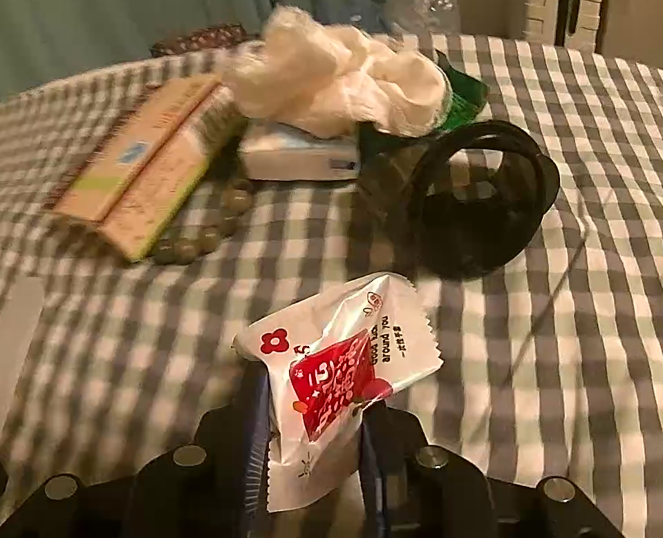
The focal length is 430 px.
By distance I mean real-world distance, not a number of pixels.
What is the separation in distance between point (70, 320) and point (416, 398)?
154mm

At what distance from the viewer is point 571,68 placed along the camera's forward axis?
0.213 meters

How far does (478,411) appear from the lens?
0.125 meters

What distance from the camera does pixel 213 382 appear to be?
145mm

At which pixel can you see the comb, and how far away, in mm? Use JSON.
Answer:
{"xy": [13, 341], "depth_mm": 170}

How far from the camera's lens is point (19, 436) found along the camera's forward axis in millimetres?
139

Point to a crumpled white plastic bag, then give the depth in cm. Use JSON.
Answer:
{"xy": [345, 79], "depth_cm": 15.3}

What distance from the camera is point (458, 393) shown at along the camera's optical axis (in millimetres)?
129

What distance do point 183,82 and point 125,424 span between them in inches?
6.73

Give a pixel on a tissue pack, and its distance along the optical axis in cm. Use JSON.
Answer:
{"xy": [303, 158], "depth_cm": 17.8}

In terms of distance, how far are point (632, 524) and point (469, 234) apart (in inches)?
4.64

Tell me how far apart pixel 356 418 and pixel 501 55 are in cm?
22.9

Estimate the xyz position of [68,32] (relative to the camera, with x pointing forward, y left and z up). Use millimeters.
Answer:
(766, 627, 574)

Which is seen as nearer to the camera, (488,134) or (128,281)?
(488,134)

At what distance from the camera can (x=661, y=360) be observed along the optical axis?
0.384 ft

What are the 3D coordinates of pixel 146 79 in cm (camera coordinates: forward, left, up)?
(27.3, 13.6, 14.2)

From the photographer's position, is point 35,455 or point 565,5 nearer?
point 35,455

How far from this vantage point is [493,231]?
0.151m

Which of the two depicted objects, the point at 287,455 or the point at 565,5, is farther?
the point at 565,5

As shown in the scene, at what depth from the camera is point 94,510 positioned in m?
0.059
